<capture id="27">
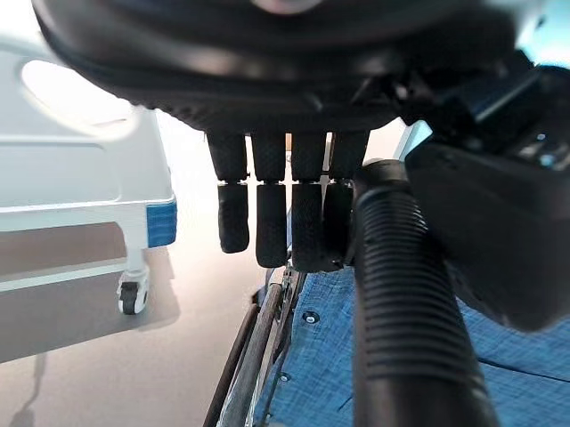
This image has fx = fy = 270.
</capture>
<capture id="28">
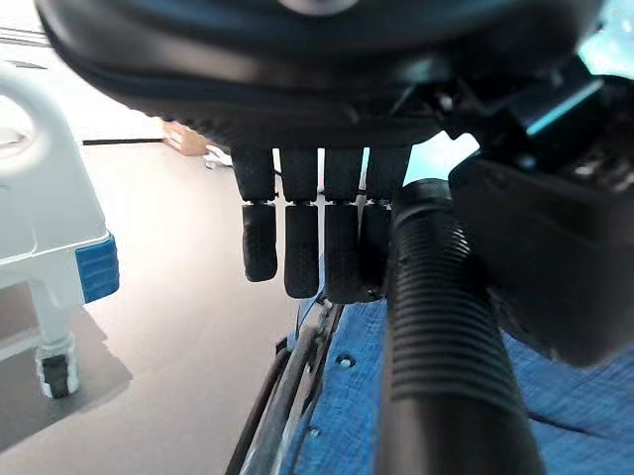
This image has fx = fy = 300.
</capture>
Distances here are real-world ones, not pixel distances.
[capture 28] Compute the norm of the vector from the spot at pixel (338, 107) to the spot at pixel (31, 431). 69.3 cm
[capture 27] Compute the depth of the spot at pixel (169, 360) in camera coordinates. 58.6 cm
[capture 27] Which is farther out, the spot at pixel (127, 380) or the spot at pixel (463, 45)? the spot at pixel (127, 380)
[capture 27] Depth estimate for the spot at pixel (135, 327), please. 59.9 cm
